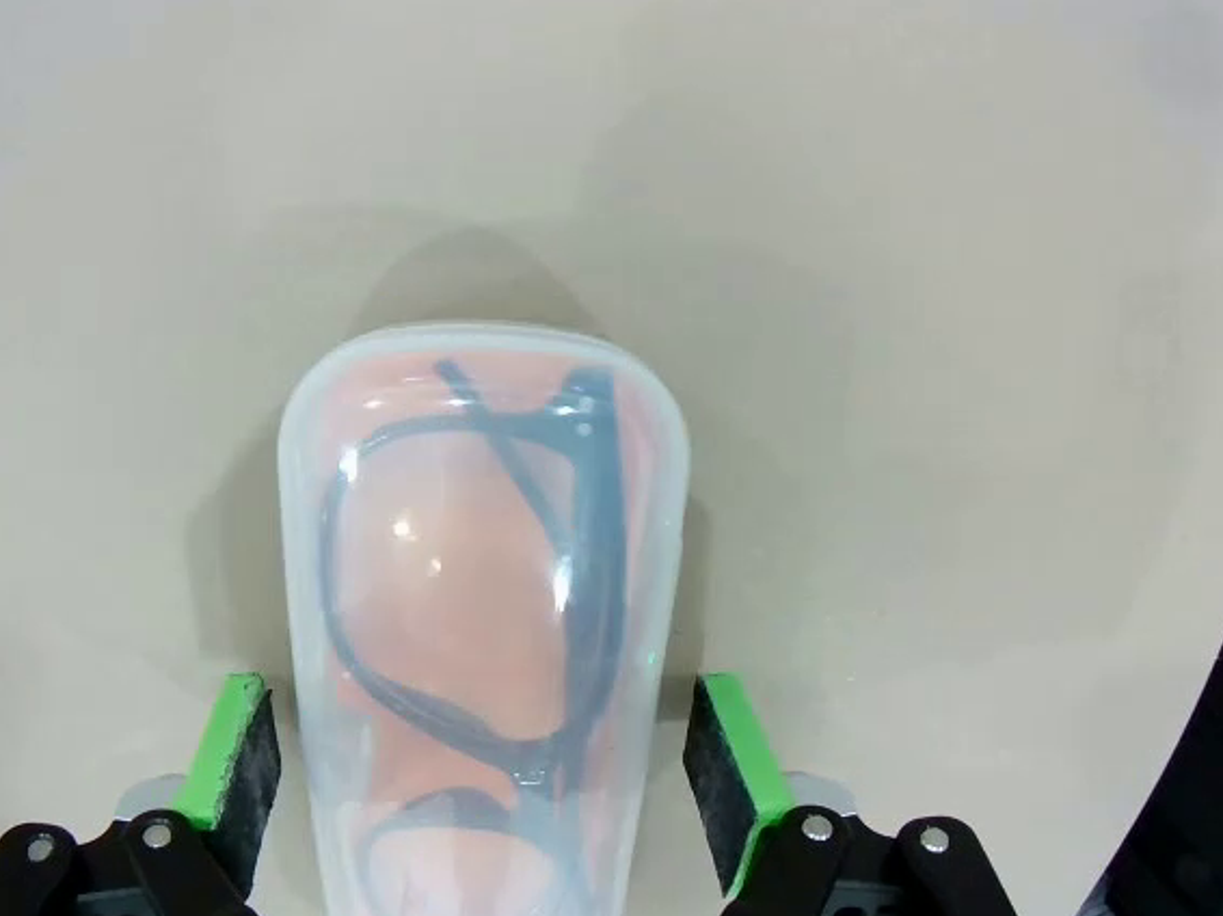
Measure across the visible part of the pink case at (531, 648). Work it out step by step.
Actual size ≈ 6.8 cm
Edges: (292, 648), (664, 648)
Apparent size = 664 - 292 = 372 px
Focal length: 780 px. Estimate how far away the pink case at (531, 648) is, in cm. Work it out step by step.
Distance = focal length · actual size / apparent size = 780 · 6.8 / 372 = 14.3 cm
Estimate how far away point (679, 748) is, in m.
0.159
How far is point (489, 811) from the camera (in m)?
0.140
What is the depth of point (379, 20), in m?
0.108
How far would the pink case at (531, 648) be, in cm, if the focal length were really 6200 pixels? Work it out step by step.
Distance = focal length · actual size / apparent size = 6200 · 6.8 / 372 = 113.3 cm
